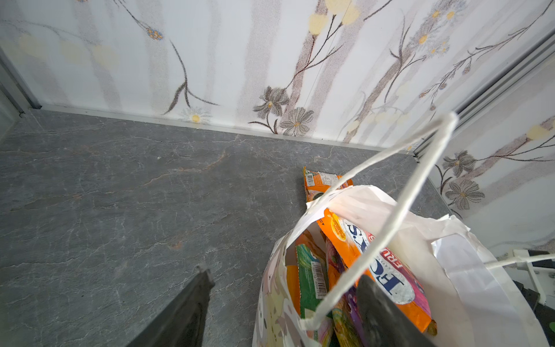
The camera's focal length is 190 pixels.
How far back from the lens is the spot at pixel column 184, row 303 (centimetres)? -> 7.2
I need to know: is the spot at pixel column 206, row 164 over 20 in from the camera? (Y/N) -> N
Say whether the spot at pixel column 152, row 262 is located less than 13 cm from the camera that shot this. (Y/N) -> N
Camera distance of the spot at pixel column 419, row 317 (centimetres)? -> 14.2
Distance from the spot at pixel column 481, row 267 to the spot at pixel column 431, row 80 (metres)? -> 0.574
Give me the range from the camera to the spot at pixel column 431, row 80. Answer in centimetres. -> 58.6
